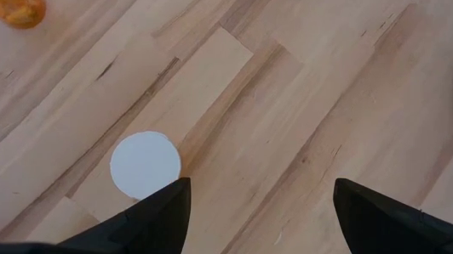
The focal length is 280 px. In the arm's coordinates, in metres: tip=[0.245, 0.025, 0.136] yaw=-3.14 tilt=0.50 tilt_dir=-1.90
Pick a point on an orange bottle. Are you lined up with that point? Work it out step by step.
Orange bottle: pixel (15, 6)
Spot straight below the gripper: (225, 184)
Offset right in the image: about -0.173 m
Offset up in the image: about 0.142 m
Image right, in the arm's axes = (cos(yaw), sin(yaw)) = (cos(-3.14), sin(-3.14)) = (-1.000, -0.002)
Image up, in the arm's axes = (-sin(yaw), cos(yaw)) = (0.002, -1.000)
Move = offset right * image right + offset up * image up = -0.173 * (-1.000, -0.002) + 0.142 * (0.002, -1.000) = (0.173, -0.142) m
Target = tip + move = (0.245, 0.025) + (0.173, -0.142) = (0.418, -0.117) m
Length of the move = sqrt(0.173^2 + (-0.142)^2) = 0.224 m
Lined up (within 0.02 m)? 0.224 >= 0.02, so no
